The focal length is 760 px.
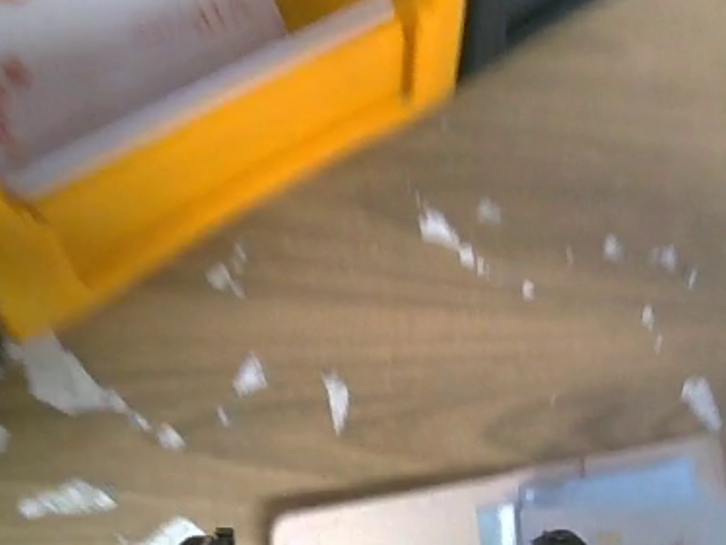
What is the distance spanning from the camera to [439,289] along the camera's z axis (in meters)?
0.220

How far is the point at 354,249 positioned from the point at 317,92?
0.057m

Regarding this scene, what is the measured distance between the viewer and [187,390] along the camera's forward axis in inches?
7.29

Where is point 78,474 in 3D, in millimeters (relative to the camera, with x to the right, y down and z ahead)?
(-65, 46, 172)

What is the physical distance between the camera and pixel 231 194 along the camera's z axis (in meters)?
0.161

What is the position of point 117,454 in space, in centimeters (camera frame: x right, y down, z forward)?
(-5.7, 4.3, 17.6)

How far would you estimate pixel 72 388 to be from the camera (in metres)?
0.174

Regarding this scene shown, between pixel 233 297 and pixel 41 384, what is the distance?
1.95 inches

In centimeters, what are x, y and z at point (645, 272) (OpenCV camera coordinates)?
(9.5, 0.0, 25.5)

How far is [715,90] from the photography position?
0.936 feet

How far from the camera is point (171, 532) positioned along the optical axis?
0.584ft

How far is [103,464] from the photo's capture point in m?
0.174

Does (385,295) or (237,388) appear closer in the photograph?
(237,388)

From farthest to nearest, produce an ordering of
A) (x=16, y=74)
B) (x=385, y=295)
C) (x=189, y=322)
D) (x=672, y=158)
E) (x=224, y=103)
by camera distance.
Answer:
(x=672, y=158) → (x=385, y=295) → (x=189, y=322) → (x=16, y=74) → (x=224, y=103)

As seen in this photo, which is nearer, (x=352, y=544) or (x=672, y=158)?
(x=352, y=544)

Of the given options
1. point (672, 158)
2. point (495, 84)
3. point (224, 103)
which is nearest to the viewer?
point (224, 103)

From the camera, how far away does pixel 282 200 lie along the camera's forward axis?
204mm

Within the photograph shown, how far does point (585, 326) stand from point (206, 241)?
0.122m

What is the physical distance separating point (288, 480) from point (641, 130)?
0.171 m

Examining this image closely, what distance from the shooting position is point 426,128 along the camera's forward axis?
0.745 ft

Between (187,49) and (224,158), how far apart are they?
0.154 feet

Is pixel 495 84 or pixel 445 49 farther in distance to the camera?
pixel 495 84
